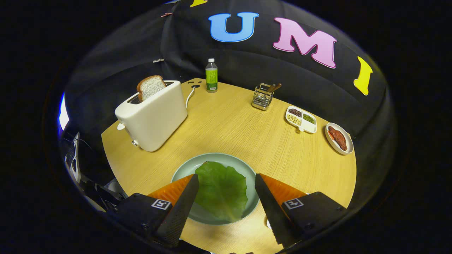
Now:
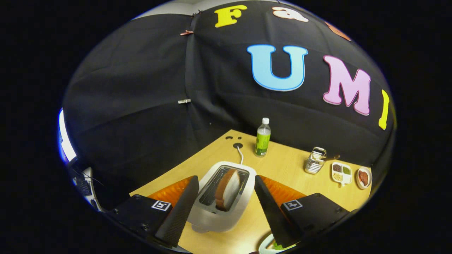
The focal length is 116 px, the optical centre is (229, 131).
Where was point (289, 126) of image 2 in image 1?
[243, 71]
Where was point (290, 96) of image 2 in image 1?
[241, 46]
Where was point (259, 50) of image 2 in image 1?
[217, 18]
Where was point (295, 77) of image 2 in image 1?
[245, 31]
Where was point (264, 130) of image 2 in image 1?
[211, 66]
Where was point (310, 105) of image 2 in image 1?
[260, 51]
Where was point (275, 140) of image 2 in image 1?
[233, 84]
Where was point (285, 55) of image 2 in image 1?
[238, 18]
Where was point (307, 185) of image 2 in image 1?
[251, 118]
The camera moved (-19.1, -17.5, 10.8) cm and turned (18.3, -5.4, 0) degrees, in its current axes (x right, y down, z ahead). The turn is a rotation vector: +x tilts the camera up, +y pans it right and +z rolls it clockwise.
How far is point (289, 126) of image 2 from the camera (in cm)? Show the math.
Match in image 1: (243, 71)
Lens distortion: too large to triangulate
Estimated depth ≈ 58.6 cm
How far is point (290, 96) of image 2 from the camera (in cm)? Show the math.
Match in image 1: (241, 46)
Lens distortion: too large to triangulate
Estimated depth ≈ 51.1 cm
